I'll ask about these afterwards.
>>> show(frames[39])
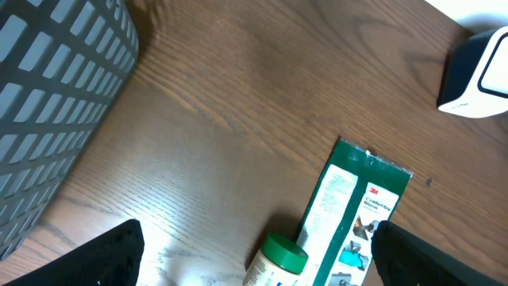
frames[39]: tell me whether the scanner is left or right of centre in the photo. right
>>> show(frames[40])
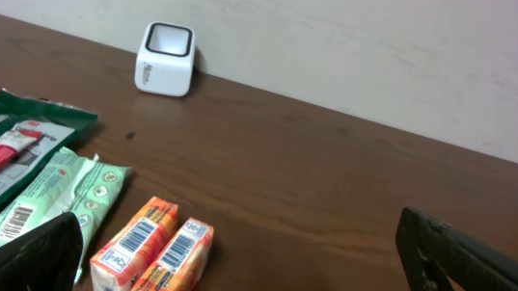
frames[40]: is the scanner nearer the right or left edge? left
